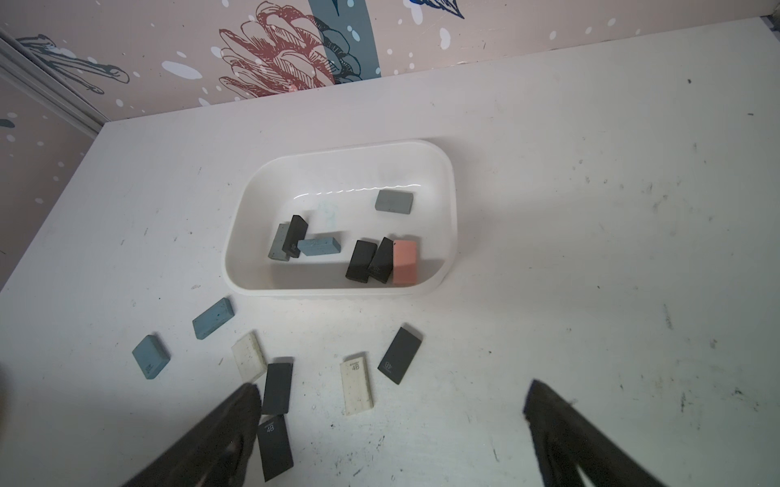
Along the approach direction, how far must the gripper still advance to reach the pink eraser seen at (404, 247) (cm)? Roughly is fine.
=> 21 cm
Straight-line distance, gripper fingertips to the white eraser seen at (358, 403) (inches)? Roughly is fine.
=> 8 in
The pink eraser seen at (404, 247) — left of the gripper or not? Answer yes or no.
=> no
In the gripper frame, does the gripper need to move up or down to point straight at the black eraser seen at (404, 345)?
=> down
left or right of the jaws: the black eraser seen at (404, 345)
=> right
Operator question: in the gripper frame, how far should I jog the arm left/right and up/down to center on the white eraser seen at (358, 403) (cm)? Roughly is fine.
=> left by 3 cm, down by 16 cm
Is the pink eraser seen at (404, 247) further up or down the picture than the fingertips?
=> up
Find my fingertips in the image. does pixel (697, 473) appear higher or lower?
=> lower
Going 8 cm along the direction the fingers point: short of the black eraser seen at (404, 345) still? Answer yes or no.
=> yes
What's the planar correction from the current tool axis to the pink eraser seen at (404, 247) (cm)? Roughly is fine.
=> right by 1 cm, down by 5 cm
